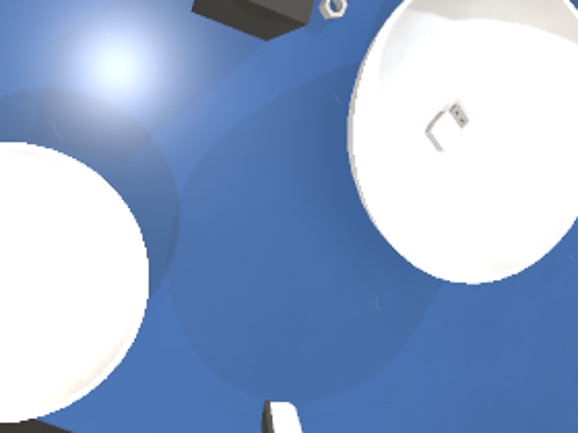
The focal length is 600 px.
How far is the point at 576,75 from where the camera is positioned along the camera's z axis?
1.287ft

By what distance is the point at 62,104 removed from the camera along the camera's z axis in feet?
0.945

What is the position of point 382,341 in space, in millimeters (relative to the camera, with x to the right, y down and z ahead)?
(58, 80, 396)

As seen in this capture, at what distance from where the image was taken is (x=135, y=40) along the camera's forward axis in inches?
11.89

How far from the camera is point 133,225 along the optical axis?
0.273m

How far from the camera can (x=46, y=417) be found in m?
0.299

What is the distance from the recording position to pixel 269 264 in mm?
352

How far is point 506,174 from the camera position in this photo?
41.1 cm

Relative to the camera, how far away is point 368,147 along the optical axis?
0.366 metres

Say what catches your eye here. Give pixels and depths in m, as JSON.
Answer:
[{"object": "plug", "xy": [446, 128], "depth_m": 0.386}, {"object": "nut", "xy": [327, 5], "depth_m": 0.344}]
